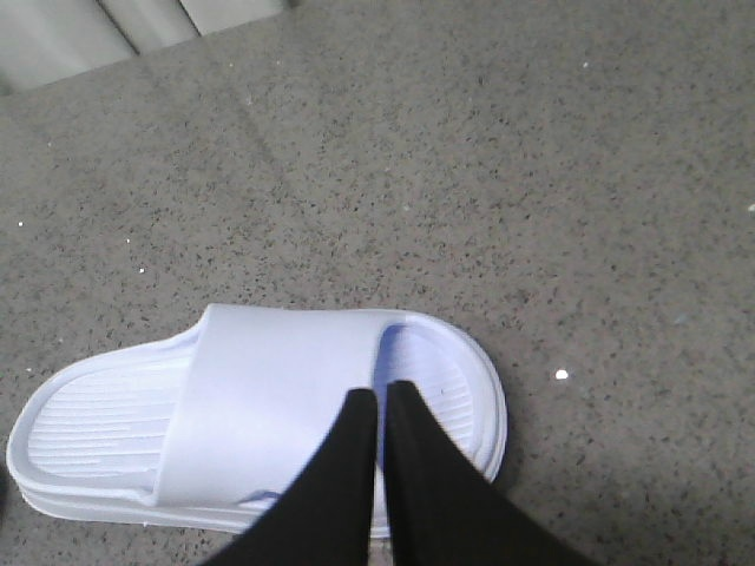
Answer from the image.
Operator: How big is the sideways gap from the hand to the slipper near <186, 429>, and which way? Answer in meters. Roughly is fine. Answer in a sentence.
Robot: I need to move sideways to line up with the slipper near <186, 429>, and the move is 0.07 m left.
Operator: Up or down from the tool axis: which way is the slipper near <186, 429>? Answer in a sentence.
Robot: In the gripper's own frame, pointing straight at the slipper near <186, 429> requires the gripper to move down.
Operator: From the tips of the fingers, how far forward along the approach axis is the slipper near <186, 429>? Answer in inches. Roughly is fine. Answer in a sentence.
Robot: The approach depth from the fingertips to the slipper near <186, 429> is about 3 in.
